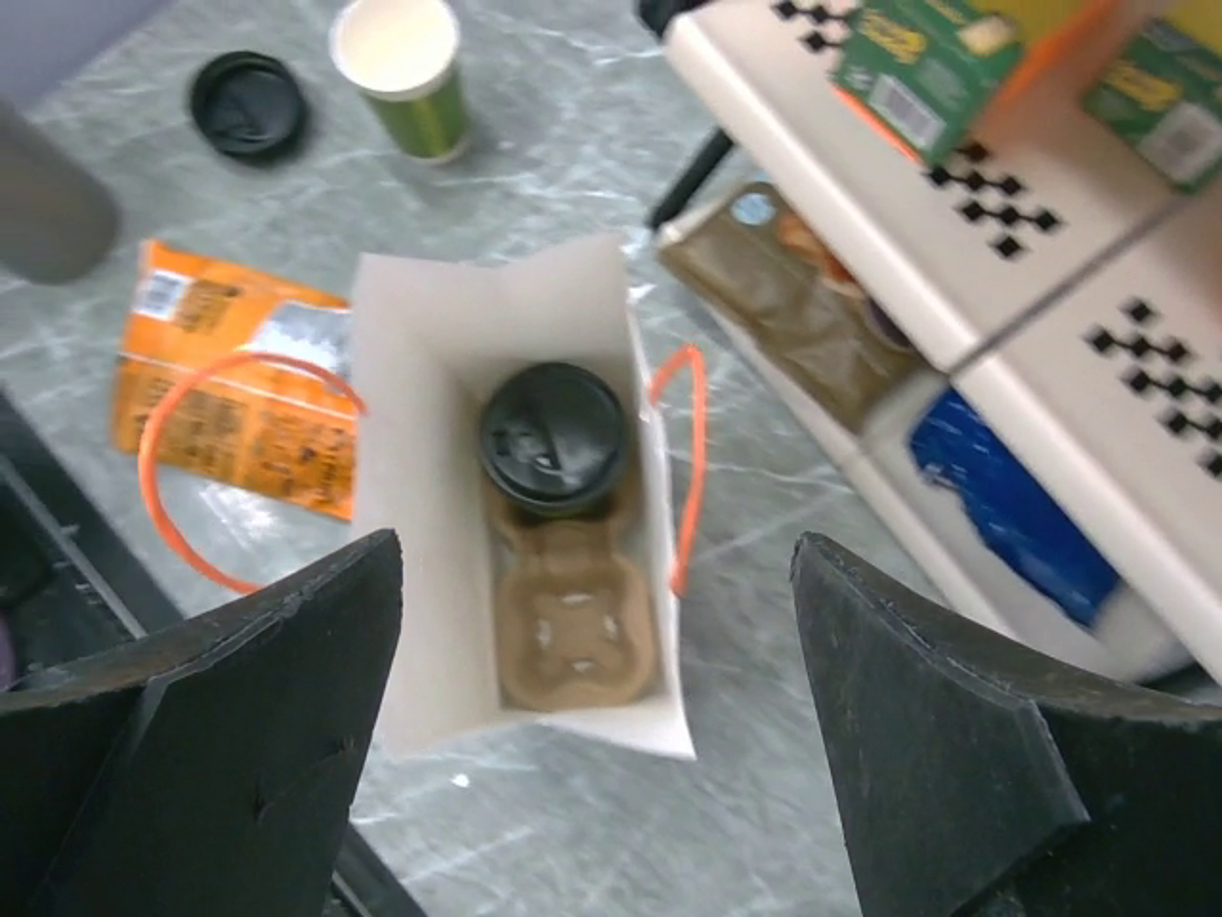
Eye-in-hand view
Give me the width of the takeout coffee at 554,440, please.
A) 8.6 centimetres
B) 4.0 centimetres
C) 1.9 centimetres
A)
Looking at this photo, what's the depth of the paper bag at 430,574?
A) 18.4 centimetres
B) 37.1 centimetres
B)
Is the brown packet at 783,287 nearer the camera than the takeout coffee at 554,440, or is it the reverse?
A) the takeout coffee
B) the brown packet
A)
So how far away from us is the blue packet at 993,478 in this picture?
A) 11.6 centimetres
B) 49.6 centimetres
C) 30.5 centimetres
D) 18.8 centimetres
B)
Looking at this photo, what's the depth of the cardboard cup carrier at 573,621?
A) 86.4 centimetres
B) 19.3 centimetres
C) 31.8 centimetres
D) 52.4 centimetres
D)
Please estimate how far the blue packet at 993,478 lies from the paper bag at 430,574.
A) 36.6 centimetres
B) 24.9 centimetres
A)
